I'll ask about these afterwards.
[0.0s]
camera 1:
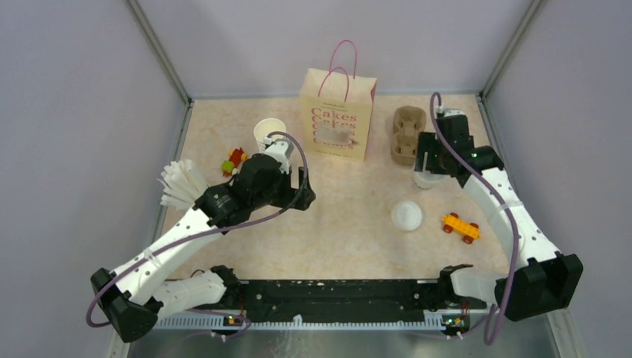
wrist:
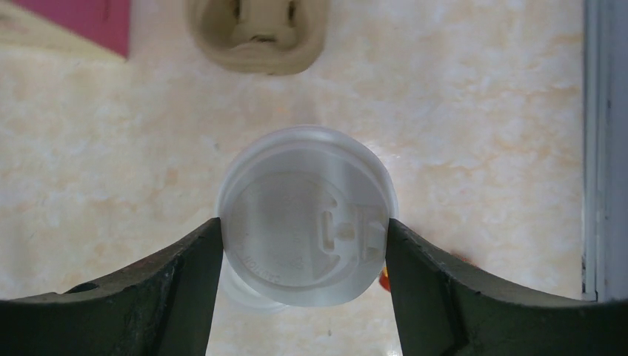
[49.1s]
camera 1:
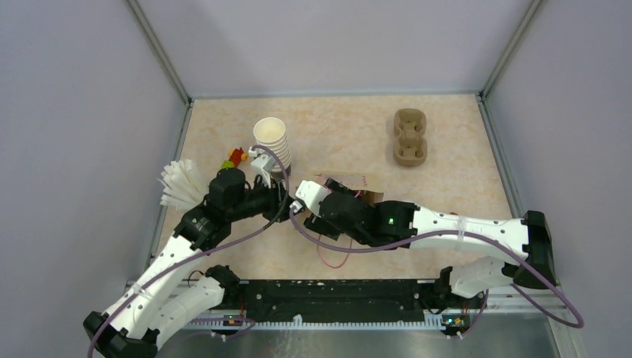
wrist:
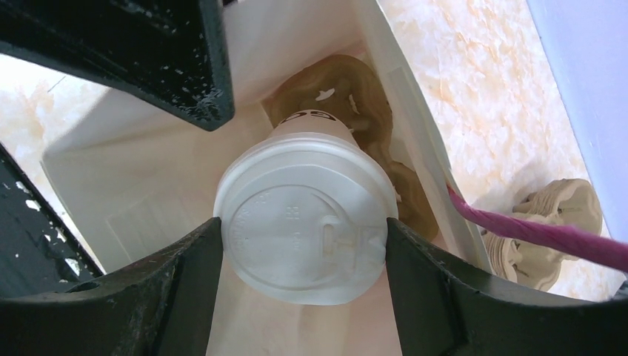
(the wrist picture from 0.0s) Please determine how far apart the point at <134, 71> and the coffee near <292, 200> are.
27cm
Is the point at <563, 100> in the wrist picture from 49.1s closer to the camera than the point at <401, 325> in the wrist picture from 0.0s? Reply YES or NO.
NO
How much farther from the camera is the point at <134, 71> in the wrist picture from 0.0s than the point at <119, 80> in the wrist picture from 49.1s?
23cm
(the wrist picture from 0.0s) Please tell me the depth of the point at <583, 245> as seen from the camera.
35cm
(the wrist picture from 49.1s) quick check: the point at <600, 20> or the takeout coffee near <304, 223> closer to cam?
The takeout coffee near <304, 223>
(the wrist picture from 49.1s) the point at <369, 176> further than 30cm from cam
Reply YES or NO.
NO
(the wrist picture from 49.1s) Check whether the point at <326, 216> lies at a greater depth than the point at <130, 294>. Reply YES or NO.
YES
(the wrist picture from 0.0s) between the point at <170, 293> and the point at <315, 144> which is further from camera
The point at <315, 144>
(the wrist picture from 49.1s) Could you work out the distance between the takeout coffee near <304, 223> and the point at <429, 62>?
39cm
